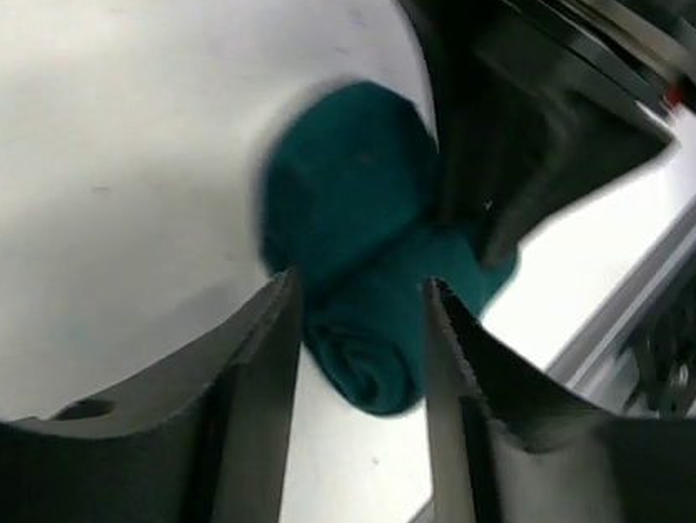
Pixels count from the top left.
d(the surface at (x=411, y=271), the surface at (x=337, y=441)) = 0.065 m
distance camera to the surface at (x=615, y=253) = 0.361 m
the surface at (x=559, y=345) depth estimate = 0.322 m
camera depth of the surface at (x=498, y=485) = 0.050 m
the surface at (x=516, y=50) depth (from camera) = 0.129 m
straight-line distance the surface at (x=498, y=485) to the surface at (x=559, y=345) = 0.289 m
camera depth of the surface at (x=448, y=139) = 0.201 m
